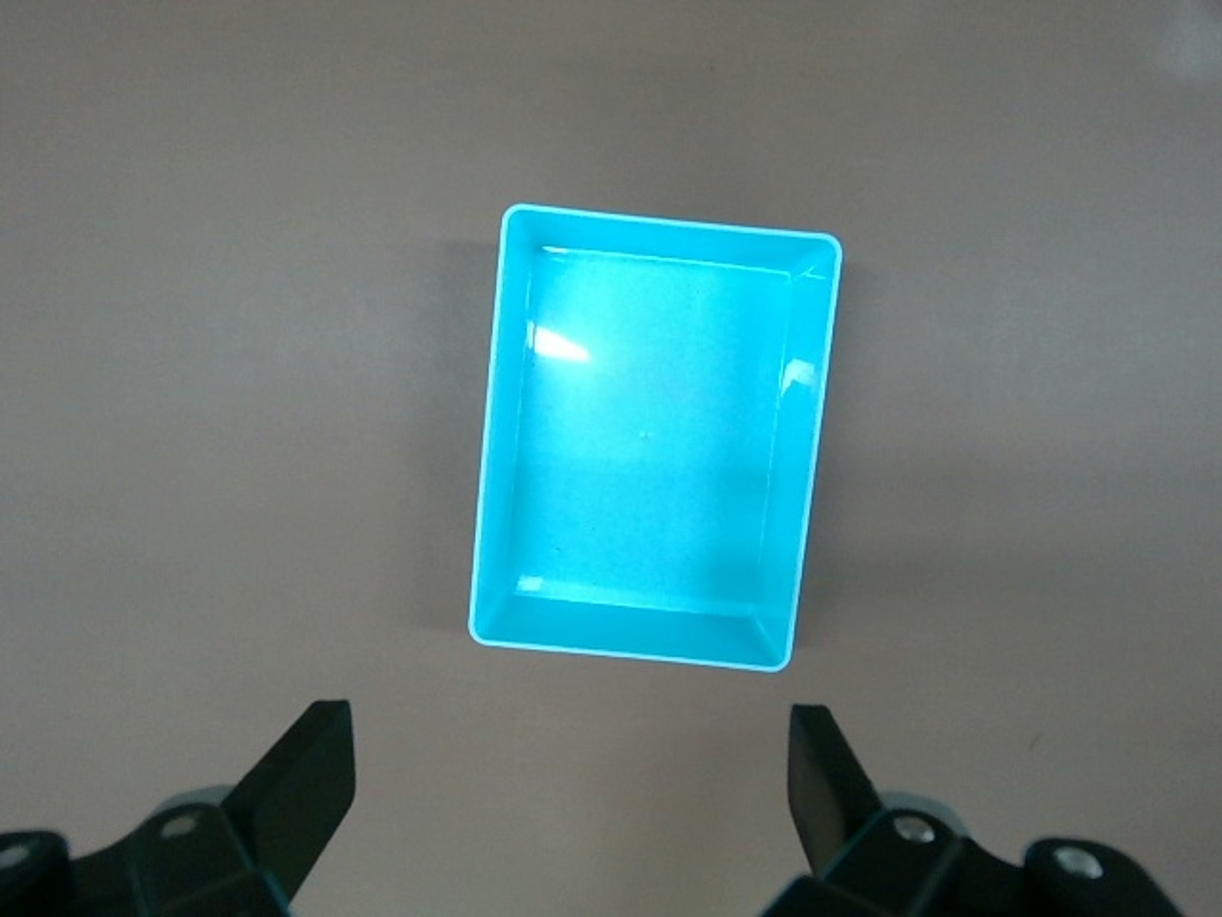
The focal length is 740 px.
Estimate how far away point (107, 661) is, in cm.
65.3
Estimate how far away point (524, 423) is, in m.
0.633
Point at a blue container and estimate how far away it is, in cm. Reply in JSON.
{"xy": [663, 344], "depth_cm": 62.8}
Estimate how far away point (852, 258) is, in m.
0.621
